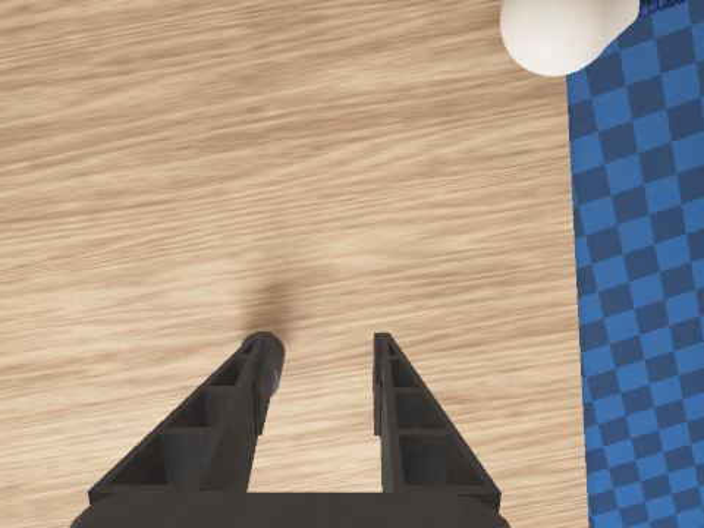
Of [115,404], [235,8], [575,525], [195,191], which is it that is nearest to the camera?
[235,8]

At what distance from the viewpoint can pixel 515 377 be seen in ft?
1.185

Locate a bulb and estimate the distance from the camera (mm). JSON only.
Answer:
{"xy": [568, 30], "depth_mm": 247}

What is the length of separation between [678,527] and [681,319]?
0.157m

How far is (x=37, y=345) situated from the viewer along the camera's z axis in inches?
13.87

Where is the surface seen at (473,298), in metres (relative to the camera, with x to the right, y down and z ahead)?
(0.067, 0.019, 0.343)

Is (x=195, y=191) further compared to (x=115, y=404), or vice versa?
(x=115, y=404)

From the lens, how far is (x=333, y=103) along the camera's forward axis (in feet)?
0.999

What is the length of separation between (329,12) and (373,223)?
105mm

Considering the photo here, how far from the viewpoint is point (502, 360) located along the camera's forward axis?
357mm

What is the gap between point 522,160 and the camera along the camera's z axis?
315mm

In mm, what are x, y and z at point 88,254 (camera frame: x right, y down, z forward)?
(-139, -5, 333)

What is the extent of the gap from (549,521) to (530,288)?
6.64 inches

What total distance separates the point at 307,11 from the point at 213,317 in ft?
0.550

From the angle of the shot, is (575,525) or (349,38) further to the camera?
(575,525)

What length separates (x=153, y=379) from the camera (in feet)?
1.183

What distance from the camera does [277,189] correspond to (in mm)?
320

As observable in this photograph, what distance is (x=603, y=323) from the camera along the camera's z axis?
35.1 centimetres
